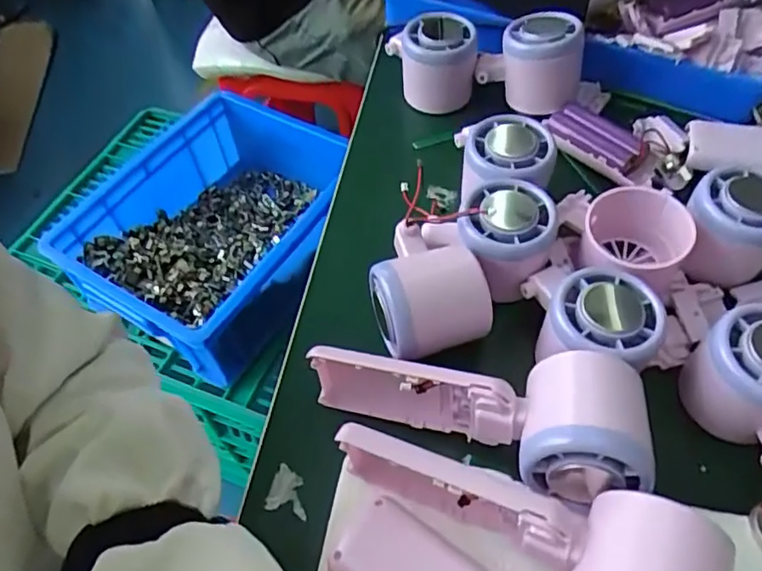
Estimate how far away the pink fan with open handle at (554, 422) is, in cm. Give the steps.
Opposite edges: (317, 400), (646, 406)
Actual size ~ 16.4 cm
Apparent size = sqrt((646 - 317)**2 + (406 - 400)**2) = 329 px
Focal length ~ 580 px
Distance from the camera = focal length * actual size / apparent size = 580 * 16.4 / 329 = 28.9 cm
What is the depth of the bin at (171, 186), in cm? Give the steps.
Opposite edges: (346, 139), (194, 371)
Actual size ~ 36.5 cm
Apparent size = sqrt((346 - 194)**2 + (371 - 139)**2) = 277 px
Distance from the camera = focal length * actual size / apparent size = 580 * 36.5 / 277 = 76.4 cm
